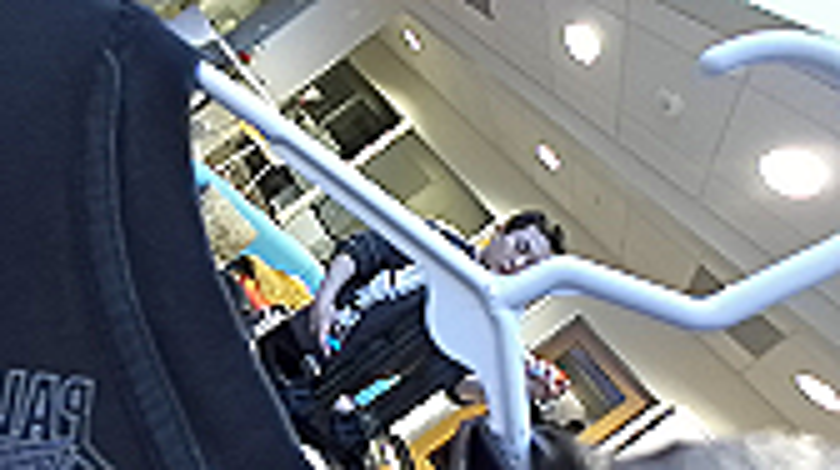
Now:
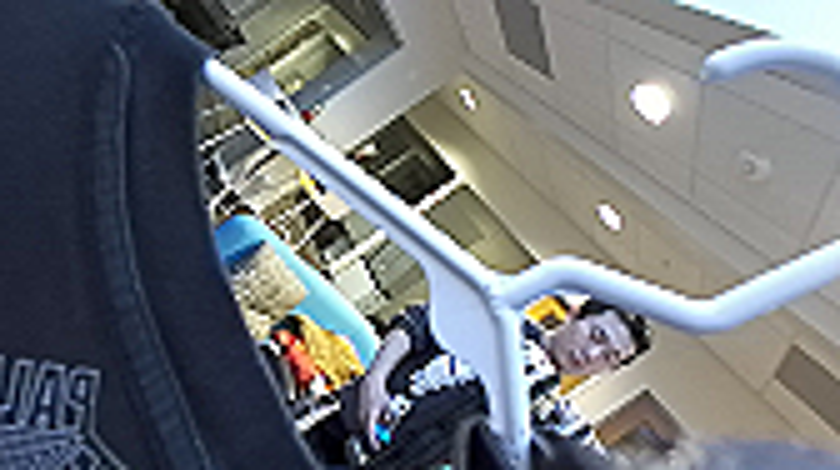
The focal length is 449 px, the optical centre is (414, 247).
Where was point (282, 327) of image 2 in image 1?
[234, 267]
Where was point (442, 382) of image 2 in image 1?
[385, 294]
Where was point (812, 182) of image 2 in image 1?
[716, 117]
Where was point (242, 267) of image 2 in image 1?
hidden
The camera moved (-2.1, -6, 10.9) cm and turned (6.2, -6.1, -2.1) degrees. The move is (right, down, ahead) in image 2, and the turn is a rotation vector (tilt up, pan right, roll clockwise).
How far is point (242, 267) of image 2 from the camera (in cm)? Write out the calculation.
Same point in image 1: hidden, so can't triangulate
Depth by eye ≈ 180.6 cm
